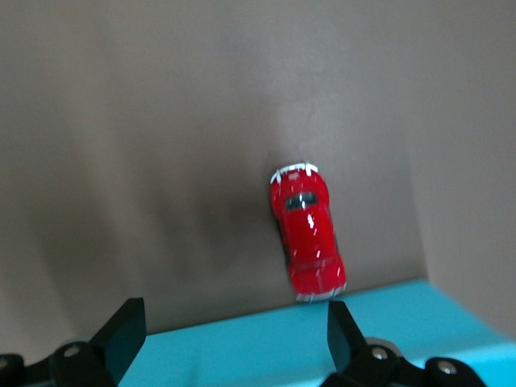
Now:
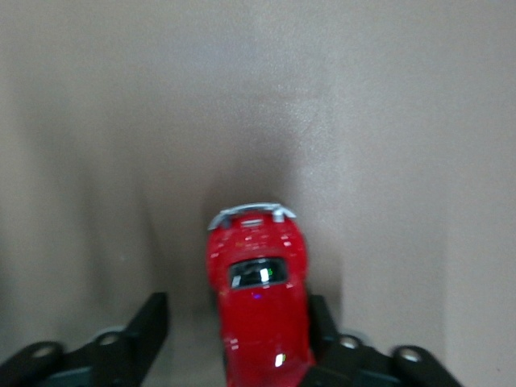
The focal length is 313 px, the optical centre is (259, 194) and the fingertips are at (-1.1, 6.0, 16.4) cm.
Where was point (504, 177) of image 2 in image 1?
[440, 124]
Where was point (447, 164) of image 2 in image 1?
[401, 123]
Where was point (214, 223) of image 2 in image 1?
[272, 179]
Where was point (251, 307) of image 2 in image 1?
[300, 221]
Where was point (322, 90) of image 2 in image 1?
[314, 92]
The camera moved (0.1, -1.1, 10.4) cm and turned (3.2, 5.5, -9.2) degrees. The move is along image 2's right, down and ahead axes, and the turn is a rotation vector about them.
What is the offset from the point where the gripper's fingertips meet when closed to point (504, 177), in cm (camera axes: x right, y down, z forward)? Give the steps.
Match in image 1: (440, 124)
Lens distortion: small
With the camera's turn undone = (440, 124) rotated by (-3.2, -5.5, 9.2) degrees = (408, 171)
Parallax in x = 408 − 504 = -96 px
Pixels from centre = 408 − 259 = 149 px
Depth = (focal length × move right − pixels from centre × move ahead) / parallax = (313 × 0.1 − 149 × 10.4) / (-96) = (31.3 − 1549.6) / (-96) = -1518.3 / (-96) = 15.8 cm
Right of the camera = (x − centre x) × depth / focal length = (504 − 259) × 15.8 / 313 = 12.4 cm
Down from the camera = (y − centre y) × depth / focal length = (177 − 194) × 15.8 / 313 = -0.9 cm
Offset = (right, down, depth) − fingertips = (12.4, -0.9, 15.8) − (-1.1, 6.0, 16.4) = (13.5, -6.9, -0.6) cm
If I closed now, would that point be between the fingertips? no
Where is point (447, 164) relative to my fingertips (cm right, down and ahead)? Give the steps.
Match in image 1: (401, 123)
Lens distortion: small
With the camera's turn undone = (401, 123) rotated by (-3.2, -5.5, 9.2) degrees = (373, 164)
Parallax in x = 373 − 447 = -74 px
Pixels from centre = 373 − 259 = 114 px
Depth = (focal length × move right − pixels from centre × move ahead) / parallax = (313 × 0.1 − 114 × 10.4) / (-74) = (31.3 − 1185.6) / (-74) = -1154.3 / (-74) = 15.6 cm
Right of the camera = (x − centre x) × depth / focal length = (447 − 259) × 15.6 / 313 = 9.4 cm
Down from the camera = (y − centre y) × depth / focal length = (164 − 194) × 15.6 / 313 = -1.5 cm
Offset = (right, down, depth) − fingertips = (9.4, -1.5, 15.6) − (-1.1, 6.0, 16.4) = (10.5, -7.5, -0.8) cm
If I closed now, would that point be between the fingertips? no
